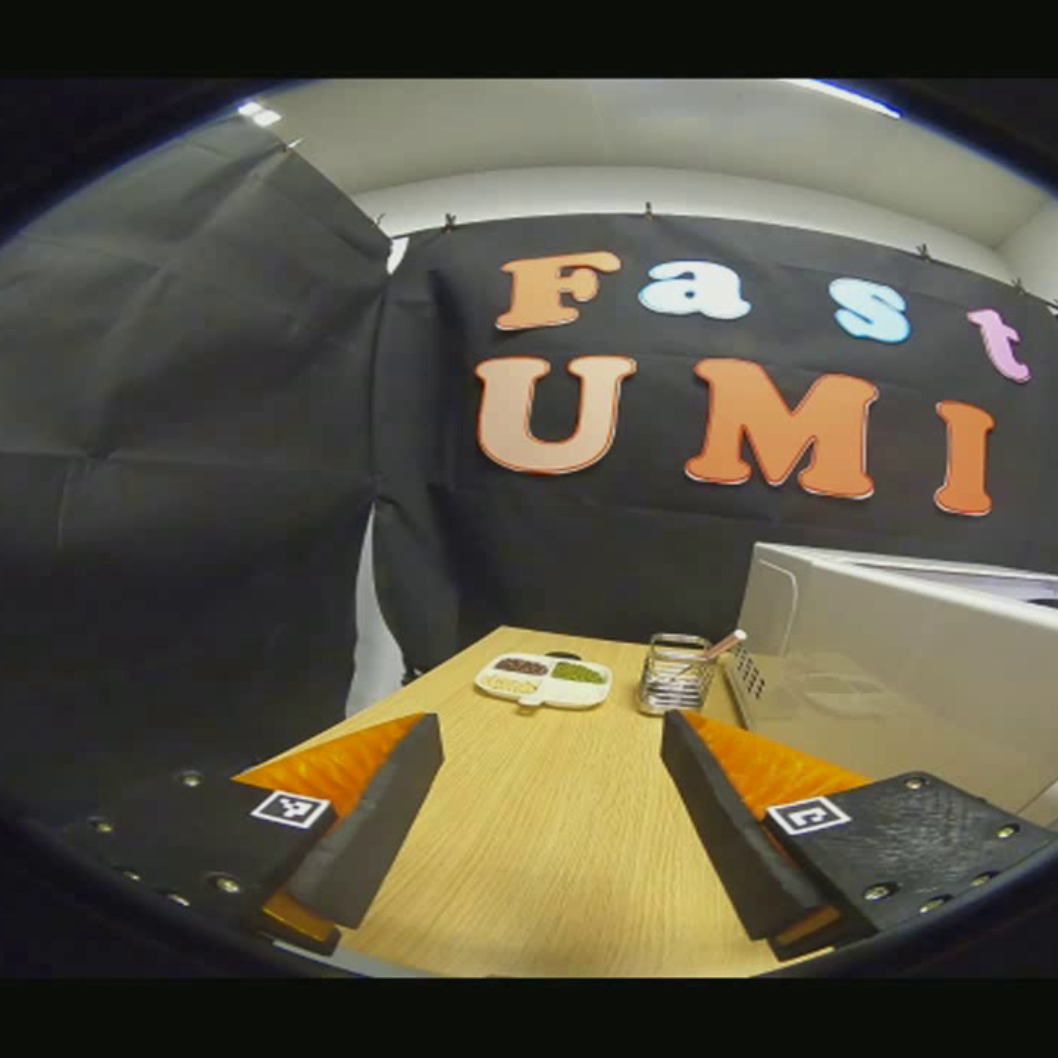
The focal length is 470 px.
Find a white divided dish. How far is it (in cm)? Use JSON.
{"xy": [554, 692], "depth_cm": 57.6}
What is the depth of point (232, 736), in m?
0.651
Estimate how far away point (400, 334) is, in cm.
100.2
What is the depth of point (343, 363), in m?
0.928
